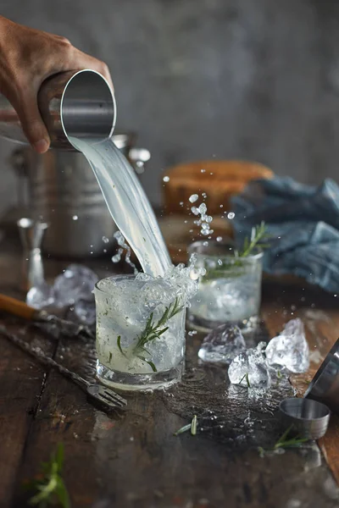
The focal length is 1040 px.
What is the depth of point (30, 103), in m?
0.994
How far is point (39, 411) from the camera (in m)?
0.894
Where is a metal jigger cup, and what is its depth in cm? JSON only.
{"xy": [305, 417], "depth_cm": 88.3}
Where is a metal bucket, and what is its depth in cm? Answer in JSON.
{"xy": [71, 198], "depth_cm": 135.4}
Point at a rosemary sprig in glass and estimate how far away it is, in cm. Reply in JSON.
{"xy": [152, 332], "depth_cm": 91.5}
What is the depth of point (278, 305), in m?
1.192
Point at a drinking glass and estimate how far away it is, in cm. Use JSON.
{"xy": [138, 333], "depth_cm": 92.0}
